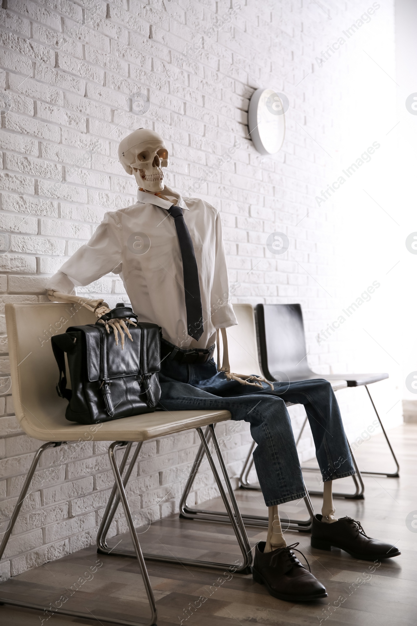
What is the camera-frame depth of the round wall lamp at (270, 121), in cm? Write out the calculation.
Edges: (270, 88), (262, 154)
Real size across the line of sight ≈ 35.7 cm
Apparent size = √((270 - 262)² + (154 - 88)²) = 66 px
Focal length ≈ 590 px
Depth = focal length · real size / apparent size = 590 · 35.7 / 66 = 319.1 cm
